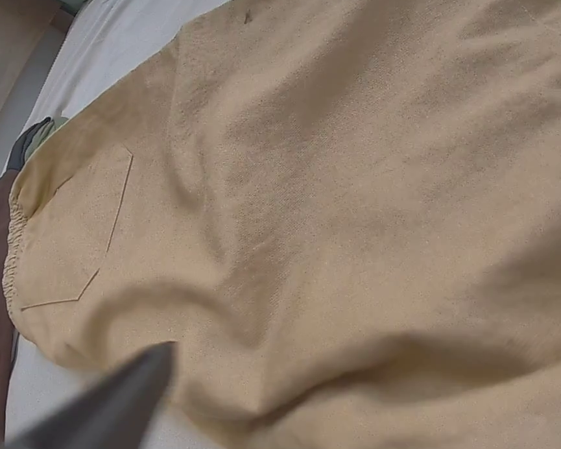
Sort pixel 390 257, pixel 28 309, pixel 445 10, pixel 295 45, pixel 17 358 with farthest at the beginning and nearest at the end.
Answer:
1. pixel 17 358
2. pixel 28 309
3. pixel 295 45
4. pixel 445 10
5. pixel 390 257

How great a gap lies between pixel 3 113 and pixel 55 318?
3.344 ft

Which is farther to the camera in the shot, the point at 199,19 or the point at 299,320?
the point at 199,19

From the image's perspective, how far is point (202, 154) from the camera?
15.6 centimetres

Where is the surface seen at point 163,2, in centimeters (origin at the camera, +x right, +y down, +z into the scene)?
(-15.4, -28.7, 36.6)

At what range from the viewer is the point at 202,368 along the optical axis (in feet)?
0.341

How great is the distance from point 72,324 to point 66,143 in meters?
0.190

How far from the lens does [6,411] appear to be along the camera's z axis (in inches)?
12.49

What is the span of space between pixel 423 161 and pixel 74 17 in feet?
5.011

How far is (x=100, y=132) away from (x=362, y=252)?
24.9 centimetres

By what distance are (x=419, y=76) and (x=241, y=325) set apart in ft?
0.359

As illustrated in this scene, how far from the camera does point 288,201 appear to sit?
0.124 meters

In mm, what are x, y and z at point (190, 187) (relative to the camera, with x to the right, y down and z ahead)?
(-43, -17, 156)

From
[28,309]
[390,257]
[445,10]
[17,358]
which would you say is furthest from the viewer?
[17,358]

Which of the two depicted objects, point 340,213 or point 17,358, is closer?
point 340,213

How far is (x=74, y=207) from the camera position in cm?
24.6

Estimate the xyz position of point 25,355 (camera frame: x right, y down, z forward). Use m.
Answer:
(-0.284, 0.158, 0.315)

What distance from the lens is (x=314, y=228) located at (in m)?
0.115

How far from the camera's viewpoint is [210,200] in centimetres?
13.7

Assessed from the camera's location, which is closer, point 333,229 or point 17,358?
point 333,229

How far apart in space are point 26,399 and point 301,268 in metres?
0.368

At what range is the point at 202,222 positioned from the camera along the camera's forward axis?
14.1 cm

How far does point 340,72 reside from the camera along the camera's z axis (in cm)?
13.3
